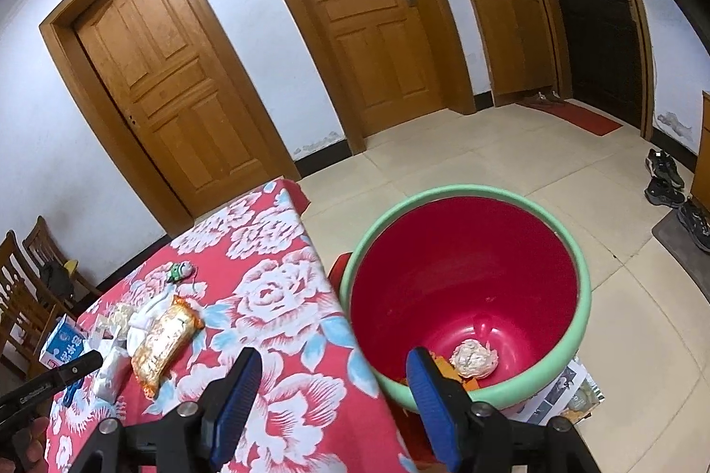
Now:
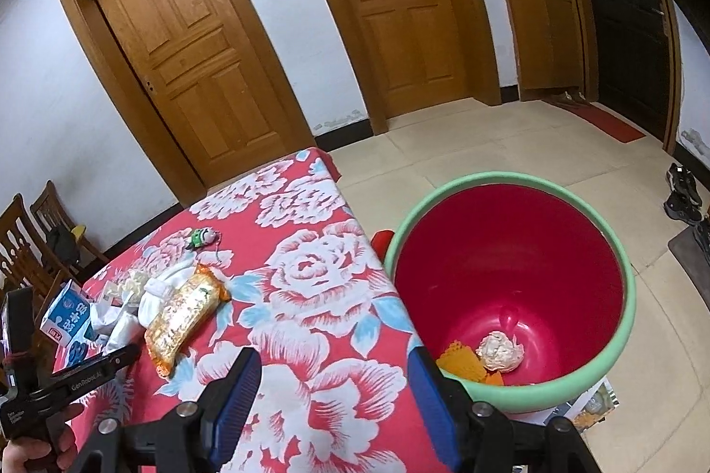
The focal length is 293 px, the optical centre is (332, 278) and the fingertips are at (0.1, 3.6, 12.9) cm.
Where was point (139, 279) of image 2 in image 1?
[126, 311]
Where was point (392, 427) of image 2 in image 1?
[334, 432]
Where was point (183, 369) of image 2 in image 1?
[166, 390]
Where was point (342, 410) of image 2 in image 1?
[293, 419]
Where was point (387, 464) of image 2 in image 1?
[330, 465]
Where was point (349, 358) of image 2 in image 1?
[299, 373]
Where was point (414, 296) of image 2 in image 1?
[373, 313]
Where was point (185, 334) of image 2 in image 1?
[166, 359]
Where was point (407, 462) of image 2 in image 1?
[348, 463]
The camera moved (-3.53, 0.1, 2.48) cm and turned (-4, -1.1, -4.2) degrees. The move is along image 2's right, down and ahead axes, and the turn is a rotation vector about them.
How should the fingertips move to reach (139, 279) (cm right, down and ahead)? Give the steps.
Match in image 1: (126, 311)
Lens distortion: too large to triangulate
Depth by eye ~ 28.0 cm
Right of the camera ~ -21.9 cm
Down from the camera ~ 0.1 cm
From the fingertips = (right, down, depth) - fingertips = (-21.9, 0.1, 28.0) - (0.1, 3.6, 12.9) = (-22.0, -3.5, 15.1) cm
Between the fingers? no
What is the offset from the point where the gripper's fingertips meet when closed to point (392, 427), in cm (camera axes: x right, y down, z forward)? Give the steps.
Match in image 1: (334, 432)
Lens distortion: too large to triangulate
Depth by eye ~ 14.5 cm
Right of the camera ~ 3.3 cm
Down from the camera ~ 8.3 cm
From the fingertips = (right, down, depth) - fingertips = (3.3, 8.3, 14.5) - (0.1, 3.6, 12.9) = (3.2, 4.7, 1.6) cm
Between the fingers? no
